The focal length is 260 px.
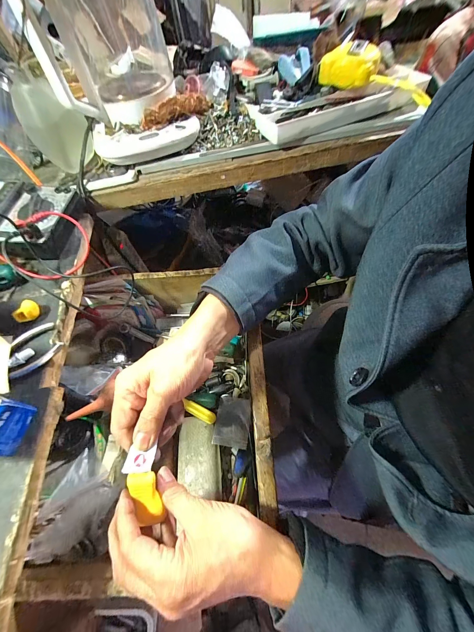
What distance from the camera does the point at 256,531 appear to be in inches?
8.98

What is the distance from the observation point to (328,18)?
1.64 m

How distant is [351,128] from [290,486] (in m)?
0.62

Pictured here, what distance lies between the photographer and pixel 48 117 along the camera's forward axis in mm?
393

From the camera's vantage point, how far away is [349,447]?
0.44 meters

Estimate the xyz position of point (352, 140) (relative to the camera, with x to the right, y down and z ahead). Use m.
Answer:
(0.180, -0.275, 0.411)

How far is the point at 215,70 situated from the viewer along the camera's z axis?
0.44 meters

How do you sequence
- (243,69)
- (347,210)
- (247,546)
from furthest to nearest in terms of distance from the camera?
1. (243,69)
2. (347,210)
3. (247,546)

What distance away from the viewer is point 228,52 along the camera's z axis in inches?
18.93

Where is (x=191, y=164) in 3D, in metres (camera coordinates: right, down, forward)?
(-0.072, -0.241, 0.418)

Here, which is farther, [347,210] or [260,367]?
[260,367]

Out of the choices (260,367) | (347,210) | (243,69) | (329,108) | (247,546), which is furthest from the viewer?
(243,69)

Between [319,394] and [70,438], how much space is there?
1.437 ft

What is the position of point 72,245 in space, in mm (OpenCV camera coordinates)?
(-235, -101, 376)

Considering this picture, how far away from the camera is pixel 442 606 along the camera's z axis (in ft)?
0.72

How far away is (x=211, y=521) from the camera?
22.9 cm

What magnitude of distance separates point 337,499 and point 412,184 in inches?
19.12

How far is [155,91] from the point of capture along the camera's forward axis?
42.1cm

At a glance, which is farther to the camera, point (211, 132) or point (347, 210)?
point (211, 132)

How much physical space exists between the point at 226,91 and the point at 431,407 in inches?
21.61

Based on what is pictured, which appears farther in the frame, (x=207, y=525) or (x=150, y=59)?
(x=150, y=59)

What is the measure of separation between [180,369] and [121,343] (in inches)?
10.68

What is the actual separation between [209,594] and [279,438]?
343 mm
